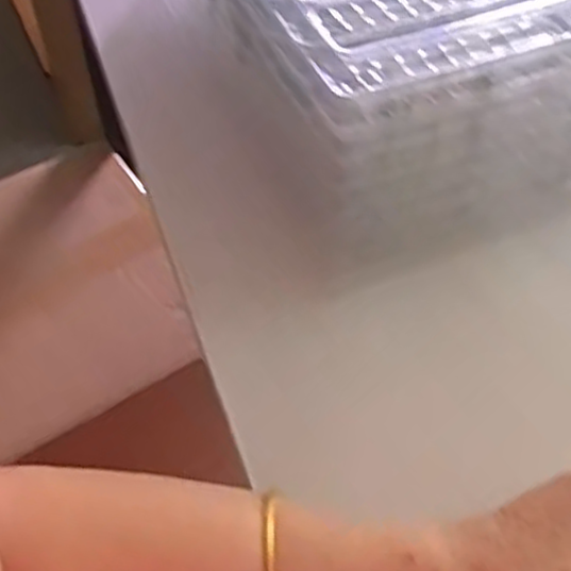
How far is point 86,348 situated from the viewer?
834 millimetres

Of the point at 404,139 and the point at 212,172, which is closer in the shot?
the point at 404,139

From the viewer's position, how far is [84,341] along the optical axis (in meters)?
0.833

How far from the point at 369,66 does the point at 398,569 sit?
0.859 feet

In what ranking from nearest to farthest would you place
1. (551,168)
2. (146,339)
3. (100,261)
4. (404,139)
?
(404,139) < (551,168) < (146,339) < (100,261)

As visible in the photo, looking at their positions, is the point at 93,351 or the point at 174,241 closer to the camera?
the point at 174,241

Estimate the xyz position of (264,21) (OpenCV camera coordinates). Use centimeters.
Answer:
(-1.4, -17.3, 52.6)

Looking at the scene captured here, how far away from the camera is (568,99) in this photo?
1.684ft

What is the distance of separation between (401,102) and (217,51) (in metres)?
0.203

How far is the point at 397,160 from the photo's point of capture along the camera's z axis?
49.5 centimetres

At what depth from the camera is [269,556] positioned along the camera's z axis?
389mm

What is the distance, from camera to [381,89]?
1.478 feet

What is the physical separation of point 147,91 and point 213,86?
89 mm

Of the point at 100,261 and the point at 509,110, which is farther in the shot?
the point at 100,261

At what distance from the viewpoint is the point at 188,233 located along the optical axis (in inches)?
25.09

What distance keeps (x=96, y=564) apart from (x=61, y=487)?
0.038 m

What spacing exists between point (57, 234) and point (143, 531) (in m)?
0.655

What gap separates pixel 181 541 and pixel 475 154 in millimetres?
291

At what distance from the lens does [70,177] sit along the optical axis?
1031mm

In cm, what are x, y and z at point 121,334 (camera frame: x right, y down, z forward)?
(-15.9, 4.6, 82.7)

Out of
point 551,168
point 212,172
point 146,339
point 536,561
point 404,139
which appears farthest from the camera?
point 146,339

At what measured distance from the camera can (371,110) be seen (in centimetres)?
45.8

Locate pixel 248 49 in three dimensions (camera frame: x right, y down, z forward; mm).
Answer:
(-26, -165, 566)
